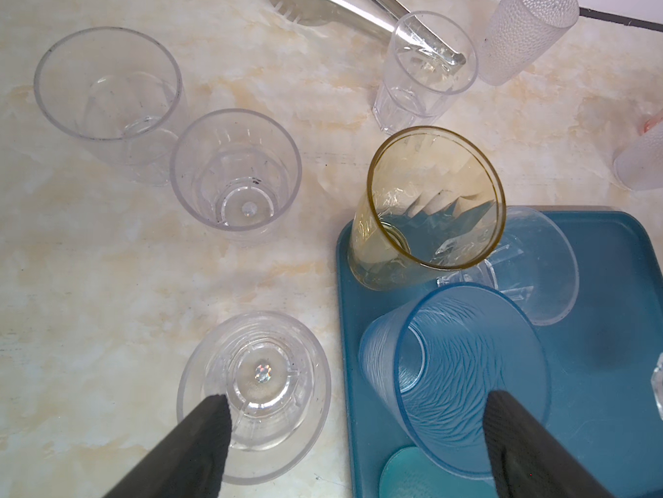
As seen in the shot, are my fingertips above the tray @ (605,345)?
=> No.
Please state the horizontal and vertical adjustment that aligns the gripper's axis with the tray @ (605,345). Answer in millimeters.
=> Go 262 millimeters to the right and 168 millimeters down.
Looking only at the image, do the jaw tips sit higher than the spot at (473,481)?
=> Yes.
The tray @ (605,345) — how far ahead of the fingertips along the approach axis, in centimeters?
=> Roughly 19.0 centimeters.
